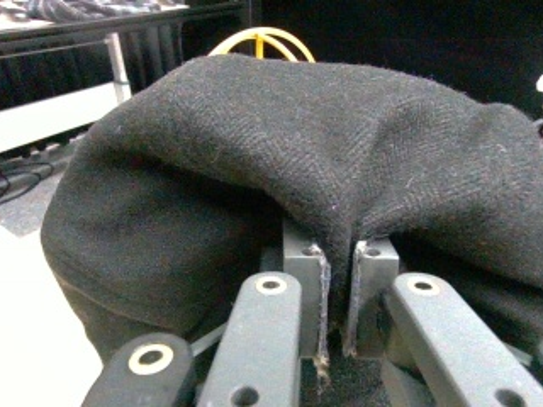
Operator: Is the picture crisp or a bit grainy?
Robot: A bit grainy and soft
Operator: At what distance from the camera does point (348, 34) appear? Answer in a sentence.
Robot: The distance from the camera to point (348, 34) is 145 centimetres.
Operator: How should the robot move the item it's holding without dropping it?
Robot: Keep the jaws firmly closed on the pinched fold and lift slowly so it doesn't slip or snag.
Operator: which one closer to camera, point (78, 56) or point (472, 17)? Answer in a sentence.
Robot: Of the two, point (78, 56) and point (472, 17), the one nearest the camera is point (472, 17).
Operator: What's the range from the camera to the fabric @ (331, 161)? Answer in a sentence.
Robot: The photo places the fabric @ (331, 161) at a depth of 8 centimetres.
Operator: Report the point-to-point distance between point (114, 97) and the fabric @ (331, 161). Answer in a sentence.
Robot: The distance from point (114, 97) to the fabric @ (331, 161) is 204 centimetres.
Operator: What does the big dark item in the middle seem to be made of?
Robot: Woven or knitted cloth
